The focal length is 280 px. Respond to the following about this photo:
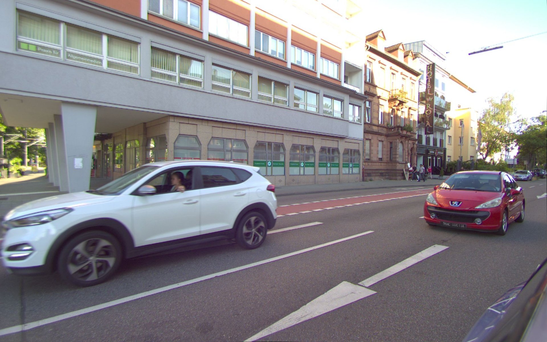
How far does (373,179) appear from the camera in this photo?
28639mm

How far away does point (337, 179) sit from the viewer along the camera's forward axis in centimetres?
2500

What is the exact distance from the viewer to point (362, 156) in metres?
27.6

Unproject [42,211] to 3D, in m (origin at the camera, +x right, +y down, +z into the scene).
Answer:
(-3.10, 0.57, 3.86)

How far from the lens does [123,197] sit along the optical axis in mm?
4064

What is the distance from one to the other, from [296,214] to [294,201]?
3928mm

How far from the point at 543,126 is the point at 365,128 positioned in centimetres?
3532

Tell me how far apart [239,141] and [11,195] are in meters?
11.8

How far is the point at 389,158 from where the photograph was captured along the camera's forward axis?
102 ft

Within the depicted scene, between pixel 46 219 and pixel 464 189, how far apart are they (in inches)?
340

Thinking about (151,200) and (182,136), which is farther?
(182,136)

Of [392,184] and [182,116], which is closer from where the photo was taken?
[182,116]

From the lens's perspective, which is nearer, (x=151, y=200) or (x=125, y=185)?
(x=151, y=200)

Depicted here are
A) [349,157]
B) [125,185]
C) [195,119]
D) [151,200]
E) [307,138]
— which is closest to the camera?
[151,200]

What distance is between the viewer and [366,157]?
28237 mm

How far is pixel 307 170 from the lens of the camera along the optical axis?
22.4m

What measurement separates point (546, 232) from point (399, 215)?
340 cm

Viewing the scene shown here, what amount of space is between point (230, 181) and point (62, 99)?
34.9ft

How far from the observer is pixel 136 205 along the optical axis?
13.4 feet

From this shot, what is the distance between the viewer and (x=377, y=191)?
60.2ft

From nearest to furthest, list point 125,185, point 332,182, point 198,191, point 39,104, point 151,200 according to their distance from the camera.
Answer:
point 151,200 < point 198,191 < point 125,185 < point 39,104 < point 332,182

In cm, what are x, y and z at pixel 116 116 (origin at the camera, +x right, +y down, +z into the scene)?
(-858, -276, 1588)

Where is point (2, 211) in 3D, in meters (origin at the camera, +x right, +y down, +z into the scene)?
(-8.61, 1.37, 9.12)
